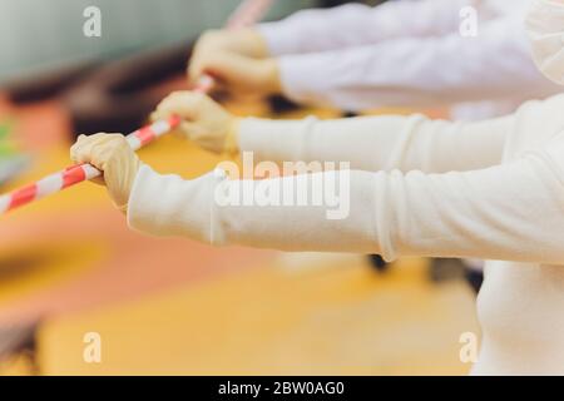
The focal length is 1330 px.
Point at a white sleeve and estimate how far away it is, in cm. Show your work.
Position in the image: (420, 72)
Edge pixels: (282, 82), (533, 64)
Apparent span = sqrt((533 - 282)^2 + (82 - 64)^2) = 252 px
Real span: about 35.0 cm
Depth = focal length * real span / apparent span = 1330 * 35.0 / 252 = 184.7 cm
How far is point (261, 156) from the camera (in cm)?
169.4
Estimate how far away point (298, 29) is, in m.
2.001
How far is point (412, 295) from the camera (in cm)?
275.7
